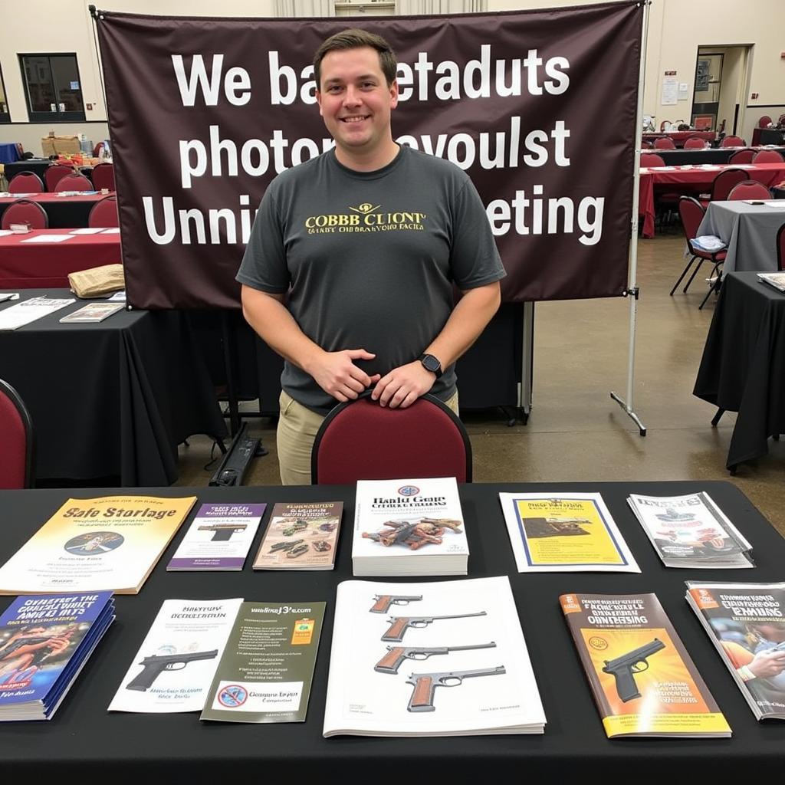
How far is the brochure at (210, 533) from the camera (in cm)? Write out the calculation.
Edge pixels: (167, 570), (266, 504)
Actual size: about 21.2 cm
Apparent size = sqrt((266 - 167)^2 + (570 - 504)^2) = 119 px
Focal length: about 710 px
Depth = focal length * actual size / apparent size = 710 * 21.2 / 119 = 126.5 cm
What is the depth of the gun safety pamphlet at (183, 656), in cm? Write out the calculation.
Edge pixels: (108, 710), (242, 599)
Actual size: about 23.4 cm
Apparent size = sqrt((242 - 108)^2 + (710 - 599)^2) = 174 px
Depth = focal length * actual size / apparent size = 710 * 23.4 / 174 = 95.5 cm
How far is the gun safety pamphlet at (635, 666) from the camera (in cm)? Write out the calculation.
Edge pixels: (560, 597), (730, 737)
Actual size: about 28.0 cm
Apparent size = sqrt((730 - 560)^2 + (737 - 597)^2) = 220 px
Depth = focal length * actual size / apparent size = 710 * 28.0 / 220 = 90.4 cm
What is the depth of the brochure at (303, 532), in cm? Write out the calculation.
Edge pixels: (253, 568), (342, 502)
Actual size: about 19.6 cm
Apparent size = sqrt((342 - 253)^2 + (568 - 502)^2) = 111 px
Depth = focal length * actual size / apparent size = 710 * 19.6 / 111 = 125.4 cm
